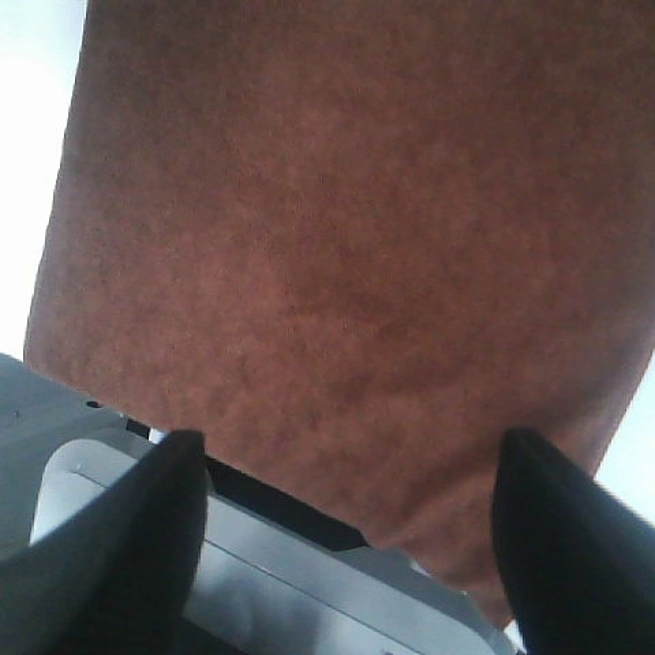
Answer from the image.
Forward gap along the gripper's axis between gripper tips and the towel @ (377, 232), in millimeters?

180 mm.

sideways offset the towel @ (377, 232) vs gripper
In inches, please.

Right 0.6 in.

